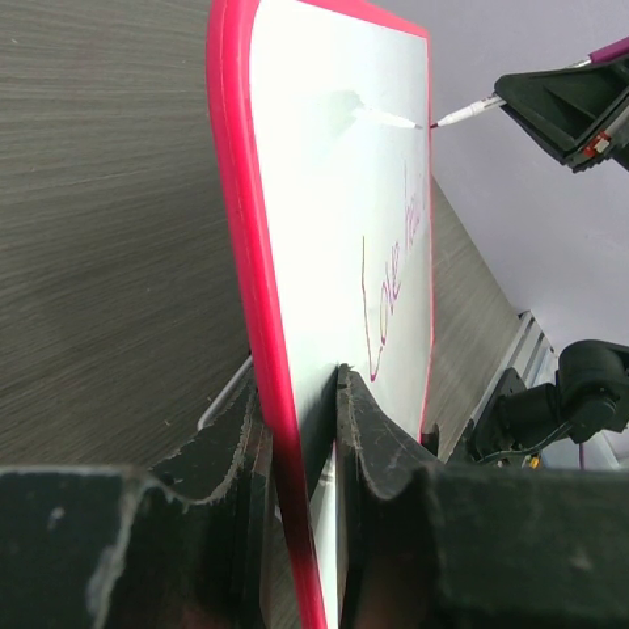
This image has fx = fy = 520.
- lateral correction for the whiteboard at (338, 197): Right by 0.011 m.
